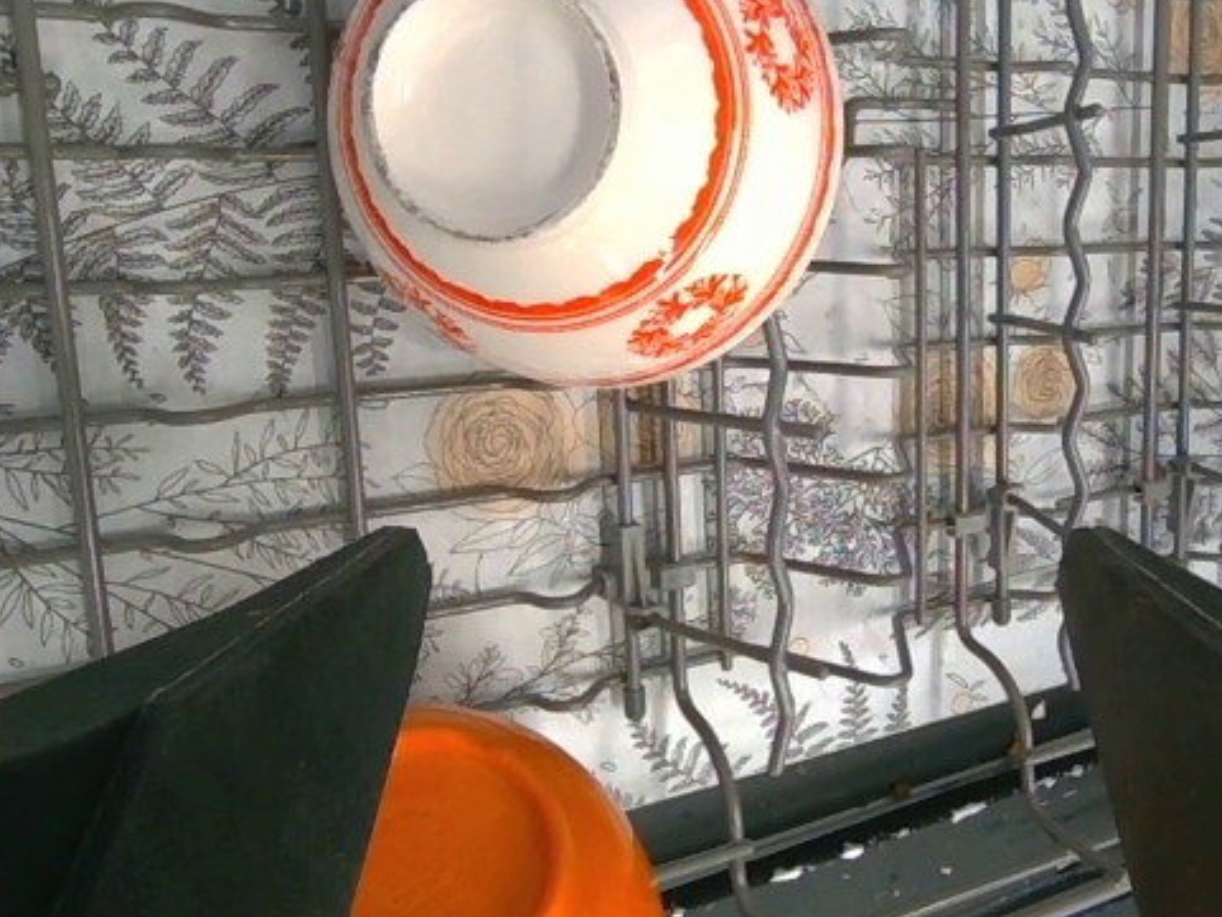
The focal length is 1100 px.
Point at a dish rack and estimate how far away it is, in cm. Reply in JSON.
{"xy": [1197, 148], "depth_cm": 39.7}
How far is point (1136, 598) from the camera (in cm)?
12.1
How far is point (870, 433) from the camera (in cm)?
34.3
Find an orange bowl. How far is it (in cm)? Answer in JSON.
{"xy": [509, 908], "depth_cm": 19.8}
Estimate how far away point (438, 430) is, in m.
0.279
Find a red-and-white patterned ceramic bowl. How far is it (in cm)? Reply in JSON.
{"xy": [583, 69], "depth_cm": 18.8}
